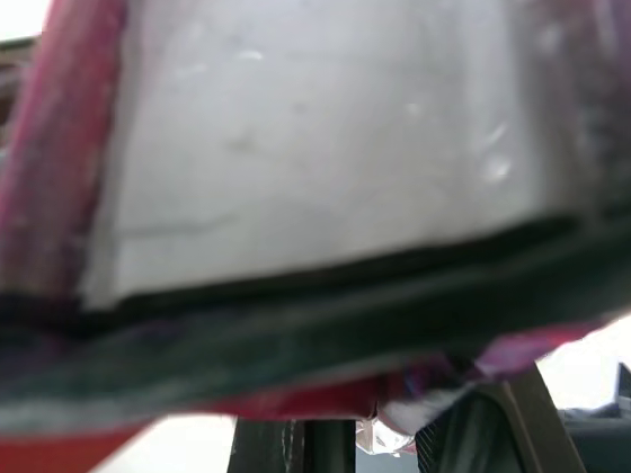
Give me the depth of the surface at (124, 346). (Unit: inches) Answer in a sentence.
The distance from the camera to the surface at (124, 346) is 3 in.
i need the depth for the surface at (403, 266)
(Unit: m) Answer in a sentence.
The depth of the surface at (403, 266) is 0.08 m.
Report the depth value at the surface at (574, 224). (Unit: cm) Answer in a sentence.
In this image, the depth of the surface at (574, 224) is roughly 10 cm.
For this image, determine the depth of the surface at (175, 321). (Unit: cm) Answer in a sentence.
The distance from the camera to the surface at (175, 321) is 7 cm.
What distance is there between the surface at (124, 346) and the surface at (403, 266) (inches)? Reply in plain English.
Straight-line distance, the surface at (124, 346) to the surface at (403, 266): 2 in.
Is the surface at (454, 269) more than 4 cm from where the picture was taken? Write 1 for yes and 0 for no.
1
